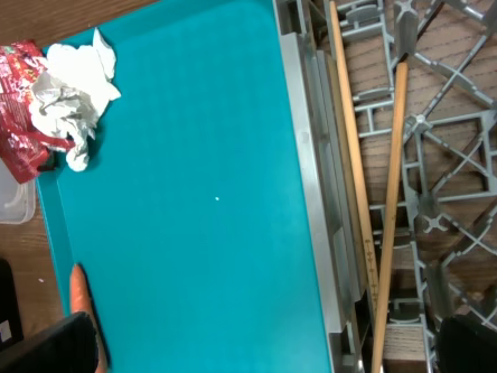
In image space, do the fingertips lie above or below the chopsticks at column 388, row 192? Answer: below
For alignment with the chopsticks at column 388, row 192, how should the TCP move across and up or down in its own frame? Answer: 7.9 centimeters to the right and 2.3 centimeters down
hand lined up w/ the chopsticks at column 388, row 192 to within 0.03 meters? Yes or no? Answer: no
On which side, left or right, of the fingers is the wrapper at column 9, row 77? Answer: left
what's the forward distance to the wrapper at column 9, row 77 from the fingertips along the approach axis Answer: 29.6 centimeters
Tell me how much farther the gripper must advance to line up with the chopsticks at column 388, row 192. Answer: 14.8 centimeters
